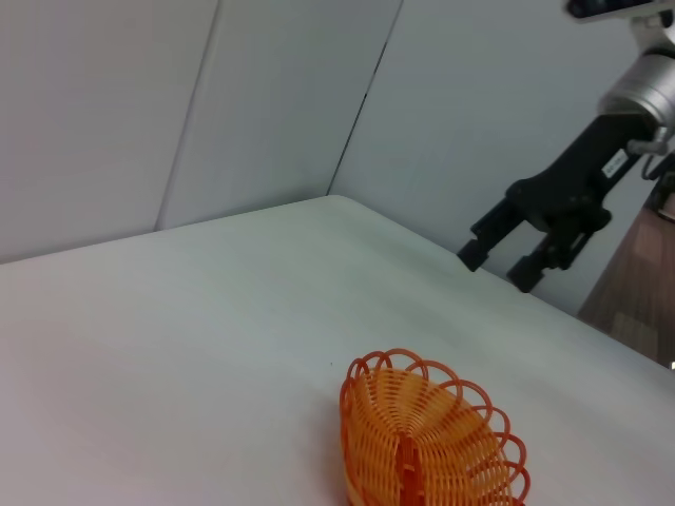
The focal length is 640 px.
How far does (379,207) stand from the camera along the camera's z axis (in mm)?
986

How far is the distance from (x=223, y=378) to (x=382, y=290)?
0.280m

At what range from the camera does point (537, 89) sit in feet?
2.780

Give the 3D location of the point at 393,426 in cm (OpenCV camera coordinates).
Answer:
(4.0, 10.7, 40.4)

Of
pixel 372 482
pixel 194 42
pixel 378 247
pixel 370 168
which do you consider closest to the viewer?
pixel 372 482

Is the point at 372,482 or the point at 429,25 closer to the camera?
the point at 372,482

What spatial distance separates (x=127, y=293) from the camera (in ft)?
1.653

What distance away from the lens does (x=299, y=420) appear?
43.9 cm

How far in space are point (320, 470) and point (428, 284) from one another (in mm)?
390

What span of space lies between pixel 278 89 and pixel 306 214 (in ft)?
0.571

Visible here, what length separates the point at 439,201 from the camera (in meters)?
0.938

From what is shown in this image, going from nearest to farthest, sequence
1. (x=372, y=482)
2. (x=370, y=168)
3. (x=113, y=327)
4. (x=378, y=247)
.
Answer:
(x=372, y=482), (x=113, y=327), (x=378, y=247), (x=370, y=168)

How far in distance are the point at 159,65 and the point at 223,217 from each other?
0.237 metres

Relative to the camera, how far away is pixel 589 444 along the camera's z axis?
21.75 inches

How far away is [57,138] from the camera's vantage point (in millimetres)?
471

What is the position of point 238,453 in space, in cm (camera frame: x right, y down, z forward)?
(-5.5, 11.9, 38.8)

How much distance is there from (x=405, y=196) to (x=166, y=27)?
1.700 ft

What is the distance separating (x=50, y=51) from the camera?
0.430 meters

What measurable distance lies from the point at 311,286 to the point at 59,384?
293 mm

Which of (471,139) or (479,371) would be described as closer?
(479,371)

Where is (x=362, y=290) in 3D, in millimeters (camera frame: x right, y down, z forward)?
(33, 36, 673)

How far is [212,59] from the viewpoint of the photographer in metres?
0.584

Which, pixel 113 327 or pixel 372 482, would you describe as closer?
pixel 372 482
